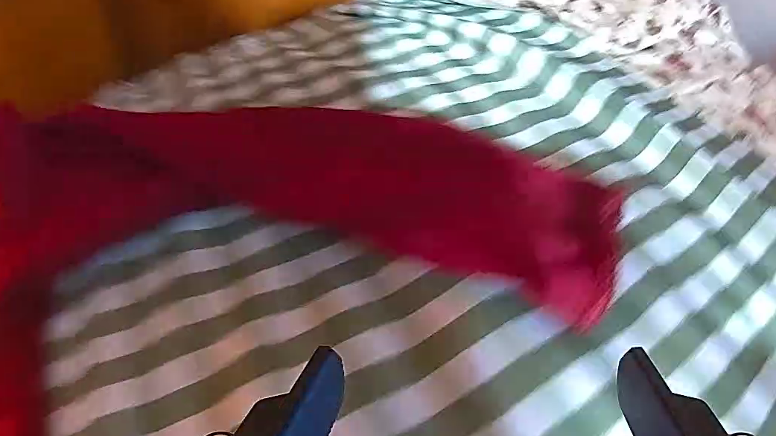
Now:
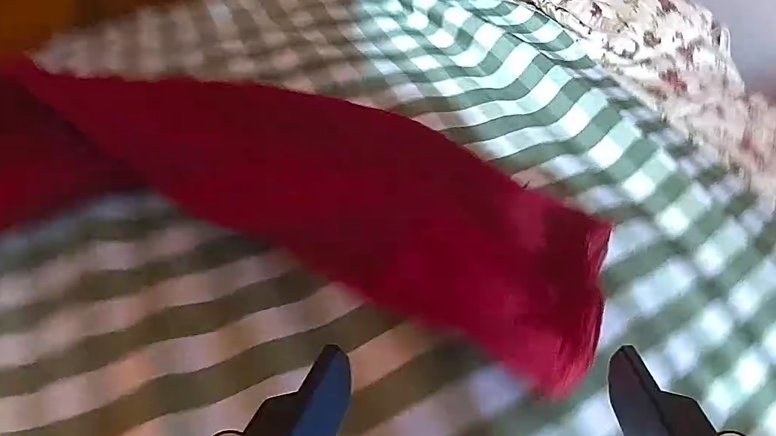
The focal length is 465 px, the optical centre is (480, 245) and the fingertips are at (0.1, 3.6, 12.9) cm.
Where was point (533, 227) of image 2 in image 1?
[555, 202]
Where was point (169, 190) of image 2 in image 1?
[244, 201]
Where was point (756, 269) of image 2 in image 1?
[763, 220]
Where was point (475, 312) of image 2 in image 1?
[511, 270]
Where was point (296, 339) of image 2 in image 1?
[369, 307]
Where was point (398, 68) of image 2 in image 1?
[426, 82]
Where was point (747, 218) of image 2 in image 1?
[753, 178]
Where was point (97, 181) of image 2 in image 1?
[174, 201]
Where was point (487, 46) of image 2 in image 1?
[502, 53]
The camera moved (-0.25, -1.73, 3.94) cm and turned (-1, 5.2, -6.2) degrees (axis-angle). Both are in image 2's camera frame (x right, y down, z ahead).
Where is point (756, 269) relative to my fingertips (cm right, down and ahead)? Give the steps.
Same point in image 1: (763, 220)
Lens distortion: too large to triangulate
Estimated depth ≈ 24.4 cm
Right of the camera ≈ 16.6 cm
Down from the camera ≈ 1.4 cm
From the fingertips = (right, down, depth) - fingertips = (16.6, 1.4, 24.4) - (0.1, 3.6, 12.9) = (16.5, -2.2, 11.5) cm
Is that point where the fingertips would close? no
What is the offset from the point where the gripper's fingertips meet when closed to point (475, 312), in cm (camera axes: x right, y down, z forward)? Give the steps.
Same point in image 1: (511, 270)
Lens distortion: small
Without the rotation = (511, 270) rotated by (1, -5.2, 6.2) degrees = (466, 263)
Shift in y = 263 - 312 = -49 px
Pixels from centre = 263 - 245 = 18 px
Depth = (focal length × move down - pixels from centre × move ahead) / shift = (465 × (-1.73) - 18 × 3.94) / (-49) = (-804.45 - 70.92) / (-49) = -875.37 / (-49) = 17.9 cm
Right of the camera = (x - centre x) × depth / focal length = (475 - 480) × 17.9 / 465 = -0.2 cm
Down from the camera = (y - centre y) × depth / focal length = (312 - 245) × 17.9 / 465 = 2.6 cm
From the fingertips = (right, down, depth) - fingertips = (-0.2, 2.6, 17.9) - (0.1, 3.6, 12.9) = (-0.3, -1.0, 5.0) cm
Is that point where the fingertips would close? no
